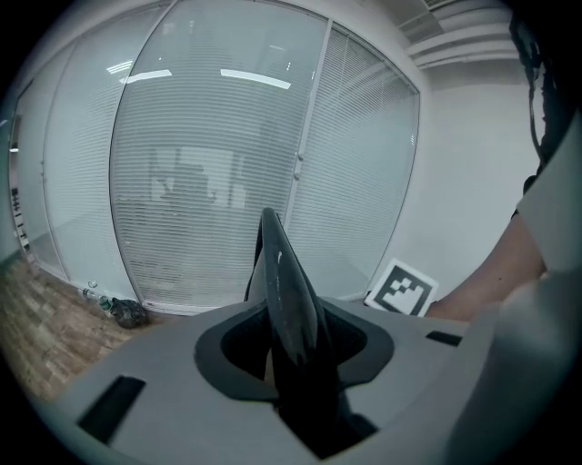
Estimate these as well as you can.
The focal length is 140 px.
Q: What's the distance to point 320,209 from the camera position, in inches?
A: 34.6 in
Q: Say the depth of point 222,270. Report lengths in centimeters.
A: 82.1 cm
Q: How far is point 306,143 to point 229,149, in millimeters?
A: 419 mm
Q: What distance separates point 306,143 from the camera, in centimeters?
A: 69.7 cm
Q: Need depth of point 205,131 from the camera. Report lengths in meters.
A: 0.518 m
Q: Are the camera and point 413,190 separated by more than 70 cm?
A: Yes
